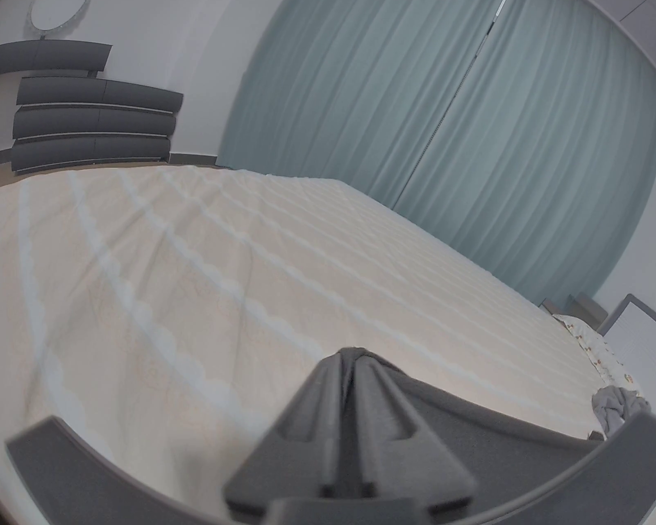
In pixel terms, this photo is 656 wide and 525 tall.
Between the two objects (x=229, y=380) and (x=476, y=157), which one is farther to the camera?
(x=476, y=157)

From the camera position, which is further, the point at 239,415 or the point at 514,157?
the point at 514,157

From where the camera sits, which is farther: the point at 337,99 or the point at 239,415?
the point at 337,99

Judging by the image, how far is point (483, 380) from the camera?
212 millimetres

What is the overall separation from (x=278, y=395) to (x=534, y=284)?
1.660 m

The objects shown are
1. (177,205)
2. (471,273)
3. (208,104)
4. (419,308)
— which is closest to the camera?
(177,205)

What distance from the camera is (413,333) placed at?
0.808ft

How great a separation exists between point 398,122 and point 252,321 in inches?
54.56

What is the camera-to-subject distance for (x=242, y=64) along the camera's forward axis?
134.8cm

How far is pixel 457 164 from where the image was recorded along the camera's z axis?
1031 millimetres

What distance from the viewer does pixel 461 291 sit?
45.7cm

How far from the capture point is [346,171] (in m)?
1.335

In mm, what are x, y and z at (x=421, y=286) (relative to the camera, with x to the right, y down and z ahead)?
(173, 46, 375)

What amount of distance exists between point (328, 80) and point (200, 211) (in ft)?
5.003

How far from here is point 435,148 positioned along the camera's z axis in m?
1.058

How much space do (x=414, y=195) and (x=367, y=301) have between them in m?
1.139

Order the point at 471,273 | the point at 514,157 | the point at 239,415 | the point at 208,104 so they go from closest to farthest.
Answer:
the point at 239,415 < the point at 471,273 < the point at 514,157 < the point at 208,104

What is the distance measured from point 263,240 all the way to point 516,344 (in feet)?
1.746

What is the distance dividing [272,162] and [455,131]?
1361 millimetres

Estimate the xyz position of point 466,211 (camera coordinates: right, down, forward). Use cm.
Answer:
(82.3, -30.0, 109.0)

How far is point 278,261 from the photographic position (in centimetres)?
25.6

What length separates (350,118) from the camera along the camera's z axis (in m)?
1.219

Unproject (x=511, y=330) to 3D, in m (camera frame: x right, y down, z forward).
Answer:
(0.433, 0.172, 0.389)
